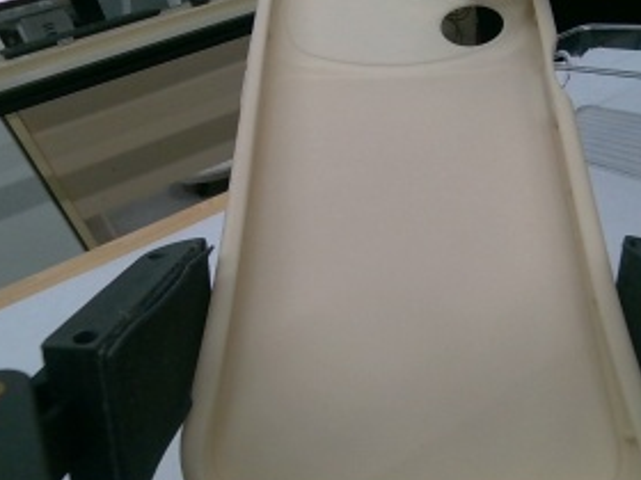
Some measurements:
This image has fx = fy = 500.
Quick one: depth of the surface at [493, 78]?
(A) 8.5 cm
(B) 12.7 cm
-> B
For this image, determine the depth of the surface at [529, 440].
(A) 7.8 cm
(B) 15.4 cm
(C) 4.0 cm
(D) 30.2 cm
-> A
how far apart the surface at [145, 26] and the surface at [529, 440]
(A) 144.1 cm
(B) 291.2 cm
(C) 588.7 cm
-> A
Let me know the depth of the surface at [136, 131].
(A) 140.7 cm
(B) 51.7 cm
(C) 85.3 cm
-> A
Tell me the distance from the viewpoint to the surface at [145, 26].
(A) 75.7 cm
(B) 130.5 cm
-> B
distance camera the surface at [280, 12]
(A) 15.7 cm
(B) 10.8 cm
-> A
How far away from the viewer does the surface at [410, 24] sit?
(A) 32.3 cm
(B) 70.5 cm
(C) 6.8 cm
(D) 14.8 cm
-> D
